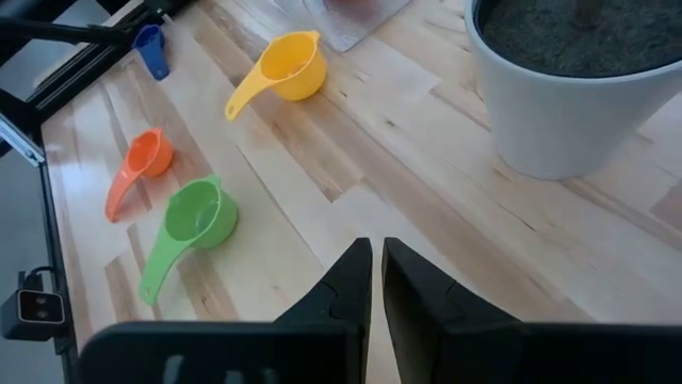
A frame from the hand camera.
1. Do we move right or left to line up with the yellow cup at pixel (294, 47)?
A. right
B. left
B
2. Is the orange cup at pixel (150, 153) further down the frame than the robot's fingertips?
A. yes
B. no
B
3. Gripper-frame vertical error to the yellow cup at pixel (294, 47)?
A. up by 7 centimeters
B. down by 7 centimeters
A
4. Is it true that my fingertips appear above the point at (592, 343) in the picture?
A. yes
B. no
A
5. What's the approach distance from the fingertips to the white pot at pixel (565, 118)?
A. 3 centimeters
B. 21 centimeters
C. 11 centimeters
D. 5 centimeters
C
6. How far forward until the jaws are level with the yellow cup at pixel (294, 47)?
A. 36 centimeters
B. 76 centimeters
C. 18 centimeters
A
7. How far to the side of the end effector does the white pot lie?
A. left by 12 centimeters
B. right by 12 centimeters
B
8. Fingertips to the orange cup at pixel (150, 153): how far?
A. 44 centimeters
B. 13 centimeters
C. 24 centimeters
A
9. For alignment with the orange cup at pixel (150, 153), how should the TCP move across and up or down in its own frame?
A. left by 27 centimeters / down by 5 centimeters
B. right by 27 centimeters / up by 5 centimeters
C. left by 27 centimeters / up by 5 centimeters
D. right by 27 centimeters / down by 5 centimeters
A
